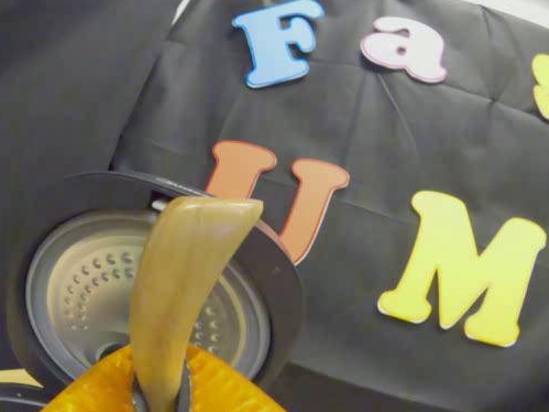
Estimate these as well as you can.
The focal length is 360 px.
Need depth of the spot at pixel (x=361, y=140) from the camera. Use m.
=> Estimated at 0.788 metres.
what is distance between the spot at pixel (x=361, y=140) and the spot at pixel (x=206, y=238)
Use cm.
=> I'd say 75.0 centimetres.
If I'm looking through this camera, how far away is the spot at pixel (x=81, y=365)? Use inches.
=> Maybe 8.6 inches.
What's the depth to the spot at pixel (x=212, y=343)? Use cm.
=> It's about 19.5 centimetres away.
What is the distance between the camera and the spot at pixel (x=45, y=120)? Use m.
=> About 0.651 metres from the camera.
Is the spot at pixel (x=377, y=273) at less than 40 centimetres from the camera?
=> no
